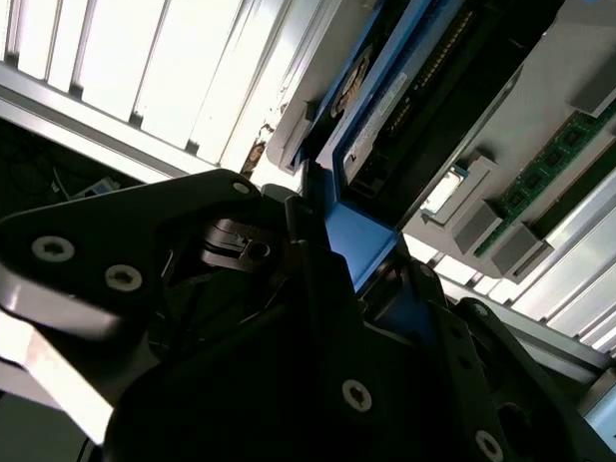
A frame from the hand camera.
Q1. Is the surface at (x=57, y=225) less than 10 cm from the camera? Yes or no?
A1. yes

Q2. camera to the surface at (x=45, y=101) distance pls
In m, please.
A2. 0.254

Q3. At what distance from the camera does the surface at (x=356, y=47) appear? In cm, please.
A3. 21.2

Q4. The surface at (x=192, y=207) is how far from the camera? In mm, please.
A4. 94

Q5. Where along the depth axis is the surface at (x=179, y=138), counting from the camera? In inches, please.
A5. 10.5

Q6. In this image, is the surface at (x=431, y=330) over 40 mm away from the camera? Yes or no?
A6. yes

